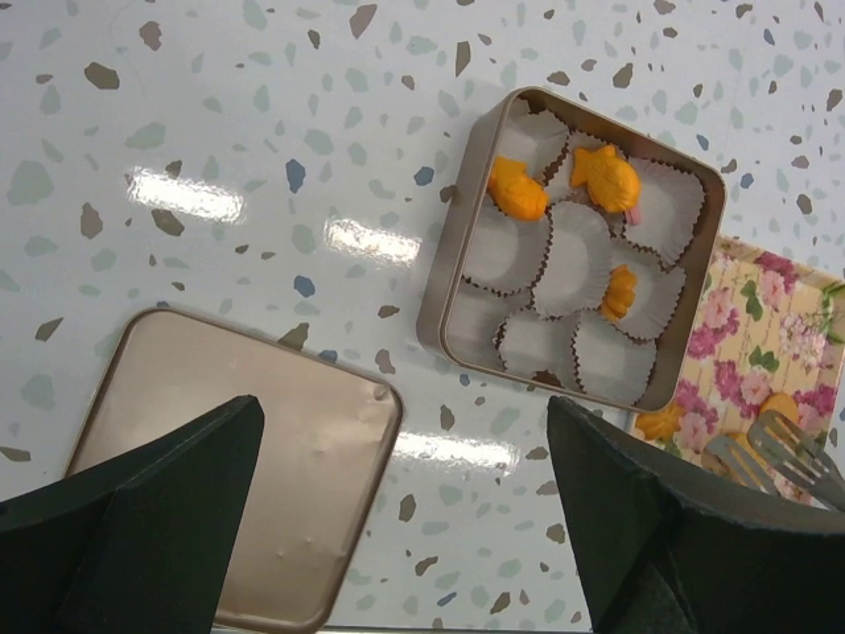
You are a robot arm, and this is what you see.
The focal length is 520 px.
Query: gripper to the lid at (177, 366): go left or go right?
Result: left
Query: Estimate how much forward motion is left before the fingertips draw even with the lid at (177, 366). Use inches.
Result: 4.5 inches
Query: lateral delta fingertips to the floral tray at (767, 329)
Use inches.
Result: 12.3 inches right
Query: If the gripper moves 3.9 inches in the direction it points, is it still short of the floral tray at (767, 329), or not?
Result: yes
